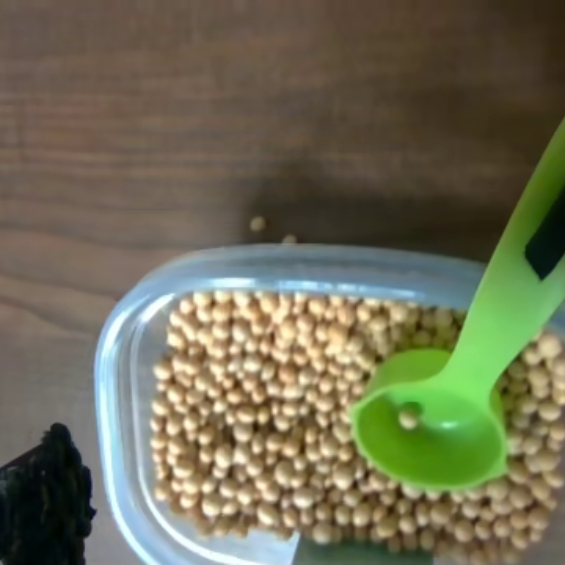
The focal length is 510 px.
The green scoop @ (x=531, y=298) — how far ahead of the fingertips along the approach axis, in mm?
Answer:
approx. 45 mm
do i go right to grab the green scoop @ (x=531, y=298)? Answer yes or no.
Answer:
yes
